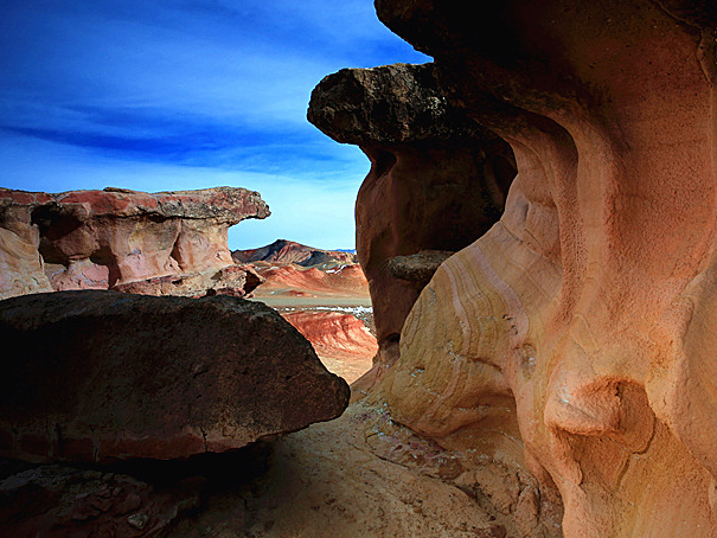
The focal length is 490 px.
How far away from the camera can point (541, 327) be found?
6.57ft

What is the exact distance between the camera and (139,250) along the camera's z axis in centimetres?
829

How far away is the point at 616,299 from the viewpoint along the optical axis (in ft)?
5.04

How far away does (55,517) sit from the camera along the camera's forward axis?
4.98 feet

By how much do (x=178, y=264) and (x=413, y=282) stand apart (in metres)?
5.88

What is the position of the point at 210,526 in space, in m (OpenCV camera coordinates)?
(-0.51, 0.90, 1.71)

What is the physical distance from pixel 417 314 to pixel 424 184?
1.69 metres

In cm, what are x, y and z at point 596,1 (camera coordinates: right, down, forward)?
(67, -75, 134)

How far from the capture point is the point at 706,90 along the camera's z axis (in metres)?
1.29

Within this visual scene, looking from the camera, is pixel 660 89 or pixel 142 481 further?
pixel 142 481

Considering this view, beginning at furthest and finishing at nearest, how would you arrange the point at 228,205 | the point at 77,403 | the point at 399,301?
the point at 228,205
the point at 399,301
the point at 77,403

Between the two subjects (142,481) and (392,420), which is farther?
(392,420)

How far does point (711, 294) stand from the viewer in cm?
116

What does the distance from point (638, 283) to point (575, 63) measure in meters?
0.71

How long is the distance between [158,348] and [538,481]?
1.61 m

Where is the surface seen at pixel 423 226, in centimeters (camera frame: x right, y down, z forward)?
(57, -36, 418)

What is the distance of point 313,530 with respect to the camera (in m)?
1.80

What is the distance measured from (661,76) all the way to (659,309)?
676 millimetres

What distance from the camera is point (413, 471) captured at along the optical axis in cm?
233

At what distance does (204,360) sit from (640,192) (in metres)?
1.53

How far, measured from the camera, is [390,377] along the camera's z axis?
9.86ft

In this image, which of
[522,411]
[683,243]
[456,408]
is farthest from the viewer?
[456,408]

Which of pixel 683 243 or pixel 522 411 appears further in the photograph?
pixel 522 411
